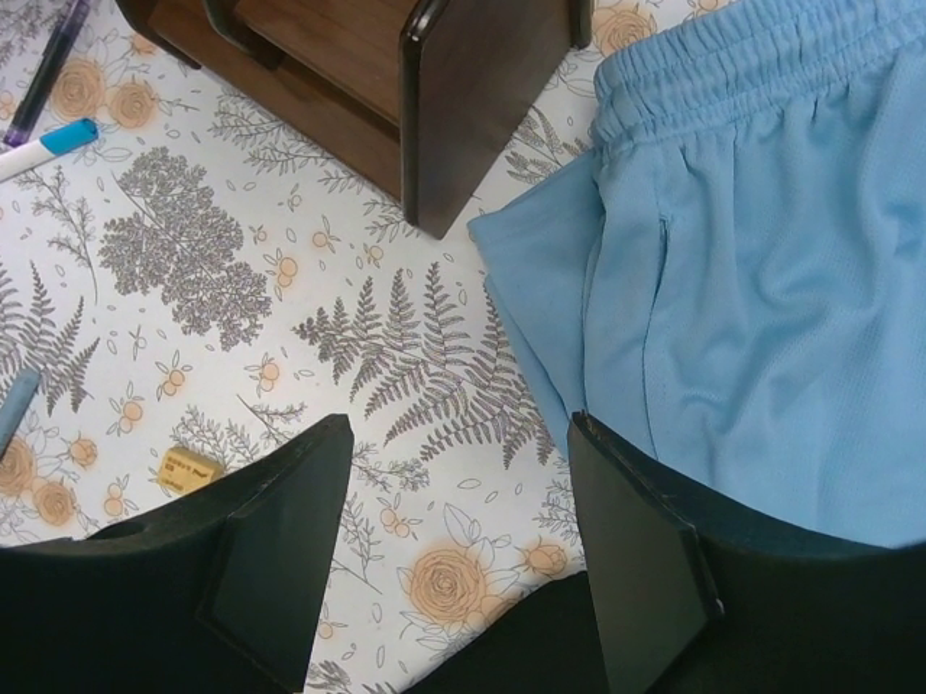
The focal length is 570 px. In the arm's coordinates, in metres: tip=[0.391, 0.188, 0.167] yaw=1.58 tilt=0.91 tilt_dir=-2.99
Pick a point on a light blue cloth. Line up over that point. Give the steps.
Light blue cloth: pixel (709, 288)
Going straight down, the gripper lands at: (514, 395)
Error right in the image ≈ 0.086 m
Error up in the image ≈ 0.048 m
Image right, in the arm's axes = (cos(yaw), sin(yaw)) = (cos(1.58), sin(1.58)) = (-0.009, 1.000)
Image up, in the arm's axes = (-sin(yaw), cos(yaw)) = (-1.000, -0.009)
Move = error right × image right + error up × image up = 0.086 × (-0.009, 1.000) + 0.048 × (-1.000, -0.009) = (-0.049, 0.086) m
Target = tip + move = (0.391, 0.188) + (-0.049, 0.086) = (0.342, 0.274) m
Distance to move = √((-0.049)² + 0.086²) = 0.099 m
Already lined up (within 0.02 m)? 0.099 ≥ 0.02, so no
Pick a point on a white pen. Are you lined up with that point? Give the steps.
White pen: pixel (62, 140)
Going straight down, the gripper lands at: (514, 395)
Error right in the image ≈ -0.269 m
Error up in the image ≈ 0.149 m
Image right, in the arm's axes = (cos(yaw), sin(yaw)) = (cos(1.58), sin(1.58)) = (-0.009, 1.000)
Image up, in the arm's axes = (-sin(yaw), cos(yaw)) = (-1.000, -0.009)
Move = error right × image right + error up × image up = -0.269 × (-0.009, 1.000) + 0.149 × (-1.000, -0.009) = (-0.147, -0.270) m
Target = tip + move = (0.391, 0.188) + (-0.147, -0.270) = (0.244, -0.082) m
Distance to move = √((-0.147)² + (-0.270)²) = 0.307 m
Lined up (within 0.02 m)? 0.307 ≥ 0.02, so no
